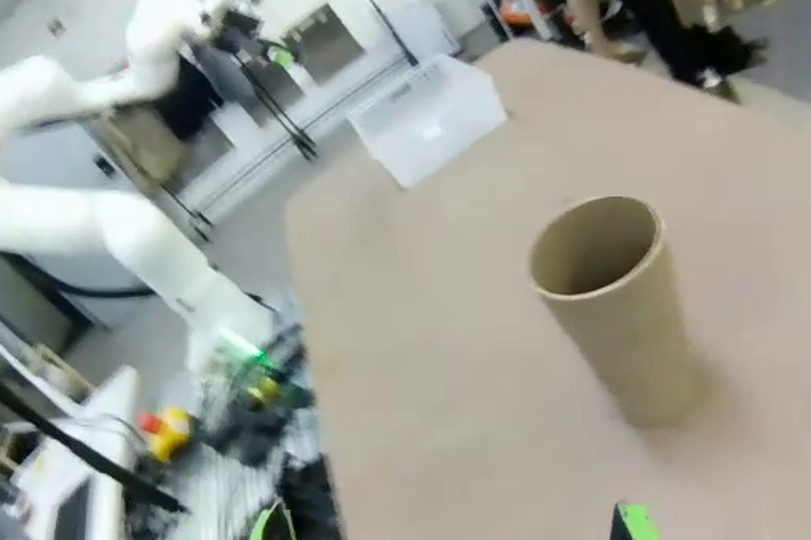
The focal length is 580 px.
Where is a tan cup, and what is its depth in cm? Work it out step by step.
Position in the image: (601, 267)
Opposite edges: (563, 328), (677, 301)
Size in the image = √((677 - 563)² + (328 - 301)²) = 117 px
Real size ≈ 7.0 cm
Depth = focal length × real size / size in the image = 580 × 7.0 / 117 = 34.7 cm
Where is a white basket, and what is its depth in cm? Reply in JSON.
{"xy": [460, 99], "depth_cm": 76.8}
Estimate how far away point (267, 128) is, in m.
3.802
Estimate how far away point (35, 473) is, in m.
1.188
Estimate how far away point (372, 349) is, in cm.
64.8
